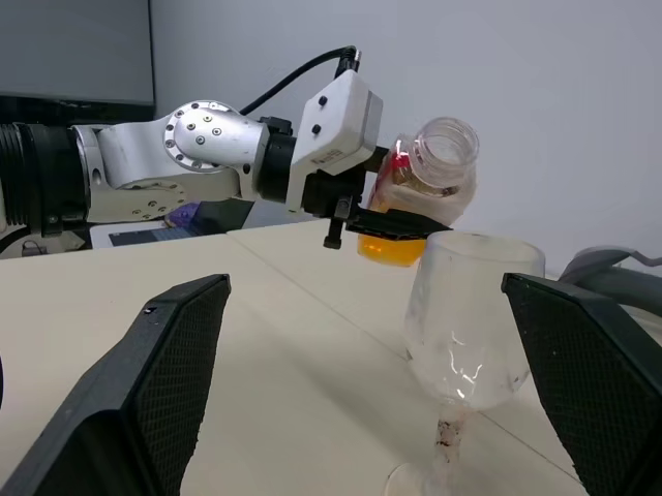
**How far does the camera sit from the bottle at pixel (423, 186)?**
24.1 cm

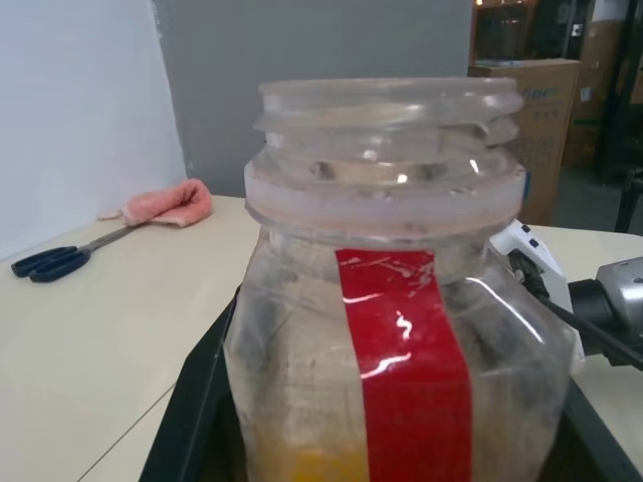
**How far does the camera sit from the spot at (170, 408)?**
6.2 cm

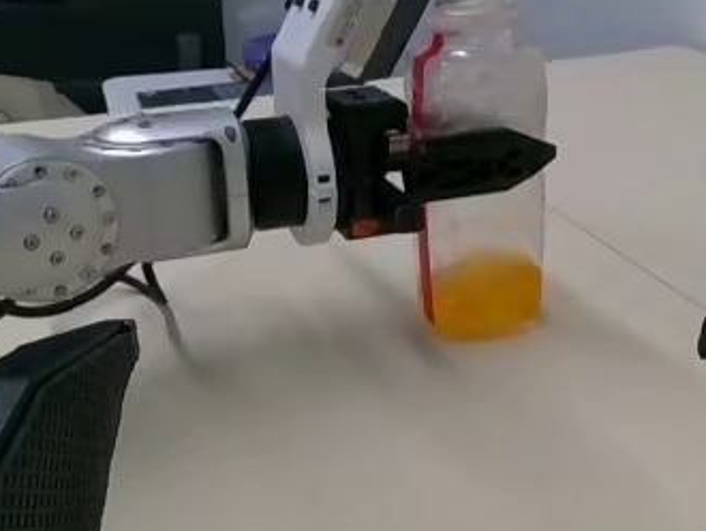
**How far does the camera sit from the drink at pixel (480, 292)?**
38.7 cm

